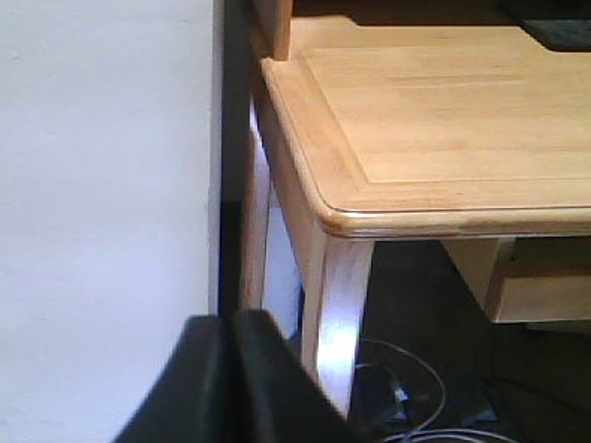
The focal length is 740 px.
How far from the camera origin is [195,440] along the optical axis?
0.08m

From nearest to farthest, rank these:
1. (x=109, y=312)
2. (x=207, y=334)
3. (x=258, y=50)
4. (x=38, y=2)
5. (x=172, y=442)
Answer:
(x=172, y=442) → (x=207, y=334) → (x=38, y=2) → (x=258, y=50) → (x=109, y=312)

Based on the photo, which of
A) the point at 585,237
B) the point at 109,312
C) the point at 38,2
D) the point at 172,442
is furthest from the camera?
the point at 109,312

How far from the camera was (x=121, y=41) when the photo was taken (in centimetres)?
72.1

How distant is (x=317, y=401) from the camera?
0.300 ft

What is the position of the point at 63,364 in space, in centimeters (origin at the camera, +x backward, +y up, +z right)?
(-92.8, -18.1, -29.2)

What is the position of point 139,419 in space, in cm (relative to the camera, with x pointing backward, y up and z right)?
(-8.5, -2.3, -1.8)

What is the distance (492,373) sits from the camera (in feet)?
4.88

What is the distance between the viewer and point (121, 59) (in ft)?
2.40

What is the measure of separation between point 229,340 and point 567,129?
62.4 centimetres

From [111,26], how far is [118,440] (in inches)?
27.00

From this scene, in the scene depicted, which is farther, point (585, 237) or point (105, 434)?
point (105, 434)

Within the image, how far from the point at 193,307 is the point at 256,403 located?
83.8 cm

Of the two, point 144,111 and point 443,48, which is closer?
point 144,111

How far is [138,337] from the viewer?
0.93 meters

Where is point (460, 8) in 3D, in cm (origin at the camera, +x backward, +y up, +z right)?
(-95.7, 27.1, 20.8)

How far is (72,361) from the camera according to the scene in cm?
92.9

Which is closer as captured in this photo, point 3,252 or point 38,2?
point 38,2

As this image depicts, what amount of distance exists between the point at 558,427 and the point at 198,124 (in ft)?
3.12

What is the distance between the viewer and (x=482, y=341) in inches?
61.38

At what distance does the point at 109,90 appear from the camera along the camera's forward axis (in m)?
0.75

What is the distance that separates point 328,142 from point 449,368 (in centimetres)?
96.7

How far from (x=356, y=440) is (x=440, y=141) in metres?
0.57
